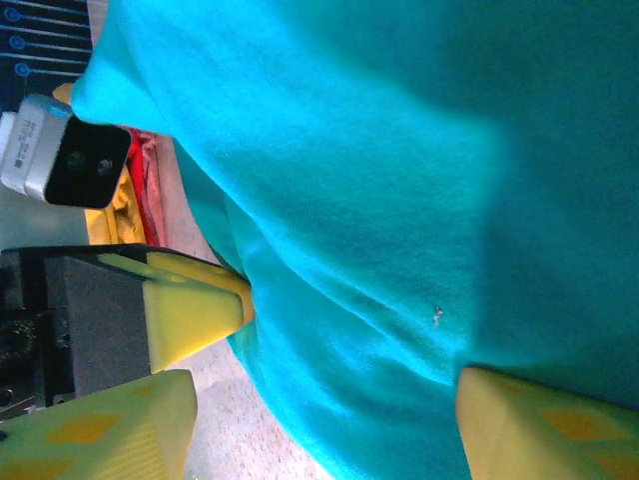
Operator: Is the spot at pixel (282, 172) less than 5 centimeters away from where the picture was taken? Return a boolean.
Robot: False
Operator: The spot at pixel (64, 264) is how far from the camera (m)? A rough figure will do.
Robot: 0.15 meters.
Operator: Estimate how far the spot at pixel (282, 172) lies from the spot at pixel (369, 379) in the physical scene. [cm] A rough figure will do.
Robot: 7 centimeters.
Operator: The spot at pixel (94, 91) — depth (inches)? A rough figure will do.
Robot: 6 inches.
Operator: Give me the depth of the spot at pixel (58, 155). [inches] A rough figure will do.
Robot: 6 inches.
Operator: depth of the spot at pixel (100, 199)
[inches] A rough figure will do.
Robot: 7 inches.
